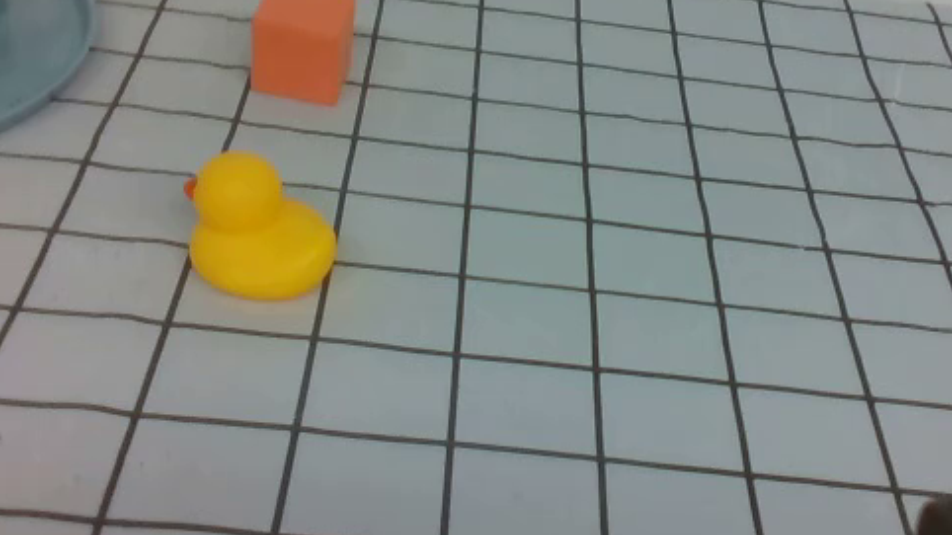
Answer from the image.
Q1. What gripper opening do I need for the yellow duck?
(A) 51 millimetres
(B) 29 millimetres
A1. A

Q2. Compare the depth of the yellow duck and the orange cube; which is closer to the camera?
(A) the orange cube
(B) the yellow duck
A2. B

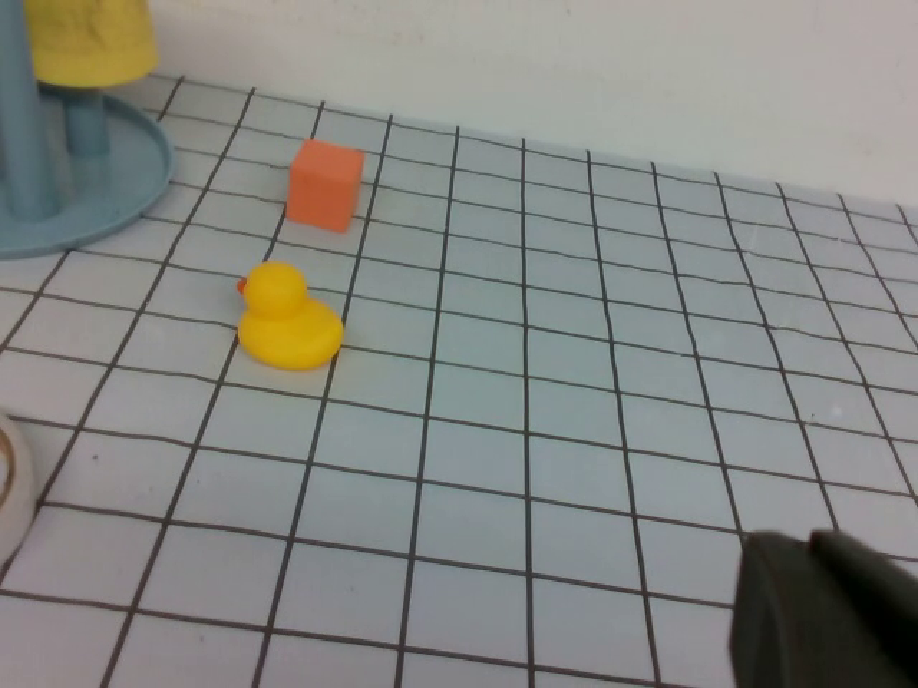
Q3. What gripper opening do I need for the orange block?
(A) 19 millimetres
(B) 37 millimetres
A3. B

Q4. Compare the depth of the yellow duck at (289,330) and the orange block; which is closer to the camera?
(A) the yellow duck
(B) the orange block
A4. A

